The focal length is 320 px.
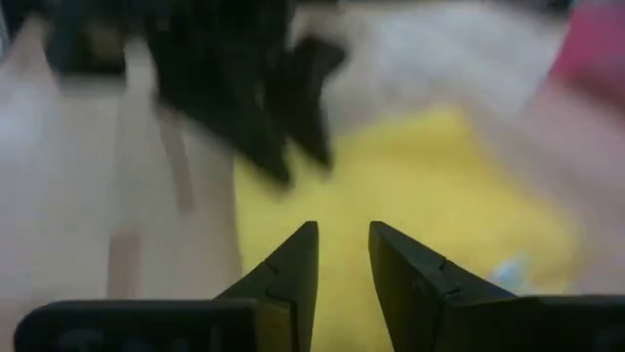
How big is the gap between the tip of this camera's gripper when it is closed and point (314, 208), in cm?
7.5

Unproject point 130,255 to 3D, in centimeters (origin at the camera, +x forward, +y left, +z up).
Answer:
(15.6, 9.1, -3.8)

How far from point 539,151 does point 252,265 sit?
0.233 metres

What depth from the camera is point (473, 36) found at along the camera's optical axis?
1.407ft

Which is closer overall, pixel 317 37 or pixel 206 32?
pixel 206 32

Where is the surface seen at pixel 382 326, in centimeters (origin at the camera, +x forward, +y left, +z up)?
(13.8, -3.0, -6.4)

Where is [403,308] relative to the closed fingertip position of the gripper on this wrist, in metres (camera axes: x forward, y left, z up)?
(-0.033, -0.011, -0.013)

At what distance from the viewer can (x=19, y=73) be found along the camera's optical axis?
0.279 metres

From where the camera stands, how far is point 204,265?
155 mm

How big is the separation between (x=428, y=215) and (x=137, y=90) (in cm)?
25.3

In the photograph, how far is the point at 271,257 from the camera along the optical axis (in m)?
0.076

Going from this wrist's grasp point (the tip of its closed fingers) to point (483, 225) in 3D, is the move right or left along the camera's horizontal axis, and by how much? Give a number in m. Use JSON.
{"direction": "right", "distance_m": 0.086}

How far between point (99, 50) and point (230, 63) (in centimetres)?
5.2

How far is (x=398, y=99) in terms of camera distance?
290 mm

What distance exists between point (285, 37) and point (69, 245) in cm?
16.8

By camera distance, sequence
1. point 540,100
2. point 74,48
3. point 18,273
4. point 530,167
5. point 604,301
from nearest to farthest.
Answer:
point 604,301 < point 74,48 < point 18,273 < point 530,167 < point 540,100

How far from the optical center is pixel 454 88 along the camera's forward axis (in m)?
0.314

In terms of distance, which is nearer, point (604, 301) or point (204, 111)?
point (604, 301)

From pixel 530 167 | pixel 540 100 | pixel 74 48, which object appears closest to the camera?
pixel 74 48

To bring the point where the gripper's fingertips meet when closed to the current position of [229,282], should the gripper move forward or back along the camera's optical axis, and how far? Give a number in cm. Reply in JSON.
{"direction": "forward", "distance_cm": 4.0}

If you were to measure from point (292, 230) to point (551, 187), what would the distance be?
18.0 cm

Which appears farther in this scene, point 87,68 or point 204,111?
point 204,111

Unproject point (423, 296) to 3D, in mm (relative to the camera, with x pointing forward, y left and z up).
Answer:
(65, -23, -25)

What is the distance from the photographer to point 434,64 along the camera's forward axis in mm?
355

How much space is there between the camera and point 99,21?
11.5 centimetres

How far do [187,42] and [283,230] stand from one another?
0.102m

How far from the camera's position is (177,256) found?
15.8 cm
